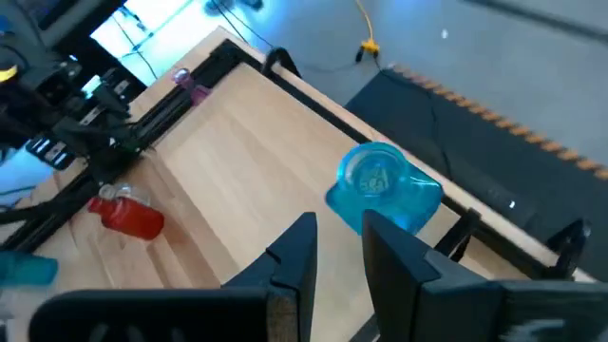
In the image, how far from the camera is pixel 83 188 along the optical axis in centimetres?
68.0

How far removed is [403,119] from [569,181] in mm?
683

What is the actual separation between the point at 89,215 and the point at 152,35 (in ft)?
8.256

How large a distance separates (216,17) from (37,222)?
86.83 inches

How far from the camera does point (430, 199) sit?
0.213 meters

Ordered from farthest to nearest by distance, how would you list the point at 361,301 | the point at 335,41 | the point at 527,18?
the point at 335,41 > the point at 527,18 > the point at 361,301

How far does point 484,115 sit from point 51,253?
155.7 cm

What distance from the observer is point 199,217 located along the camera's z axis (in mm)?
573

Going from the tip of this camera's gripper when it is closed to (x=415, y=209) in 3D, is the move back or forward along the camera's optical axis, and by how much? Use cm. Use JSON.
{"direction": "forward", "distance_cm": 10.3}

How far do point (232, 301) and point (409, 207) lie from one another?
0.193 meters

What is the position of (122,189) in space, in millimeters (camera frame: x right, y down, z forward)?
(-364, 35, 593)

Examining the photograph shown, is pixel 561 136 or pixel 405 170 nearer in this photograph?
pixel 405 170

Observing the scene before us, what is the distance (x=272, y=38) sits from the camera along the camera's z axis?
2086mm

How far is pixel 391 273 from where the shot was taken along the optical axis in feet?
0.247

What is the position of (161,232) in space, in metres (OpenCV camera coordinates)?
(-0.285, 0.116, 0.587)

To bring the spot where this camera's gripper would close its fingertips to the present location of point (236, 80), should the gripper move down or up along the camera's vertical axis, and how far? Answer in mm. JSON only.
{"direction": "up", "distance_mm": 162}

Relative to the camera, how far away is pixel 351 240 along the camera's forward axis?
0.314 m

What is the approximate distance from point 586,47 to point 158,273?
184.3 cm

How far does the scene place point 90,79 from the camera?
2.998 ft

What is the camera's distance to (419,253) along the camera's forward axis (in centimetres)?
7.3

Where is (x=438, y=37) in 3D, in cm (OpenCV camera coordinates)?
(68.3, -71.3, 162.9)

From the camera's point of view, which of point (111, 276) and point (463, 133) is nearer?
point (111, 276)

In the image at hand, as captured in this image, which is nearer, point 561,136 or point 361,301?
point 361,301

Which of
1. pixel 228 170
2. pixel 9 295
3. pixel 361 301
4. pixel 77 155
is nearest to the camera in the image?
pixel 361 301

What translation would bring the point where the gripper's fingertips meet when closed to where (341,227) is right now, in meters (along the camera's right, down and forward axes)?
(0.023, 0.040, 0.214)

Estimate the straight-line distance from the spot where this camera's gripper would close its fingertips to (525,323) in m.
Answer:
0.075

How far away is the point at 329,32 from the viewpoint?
1926mm
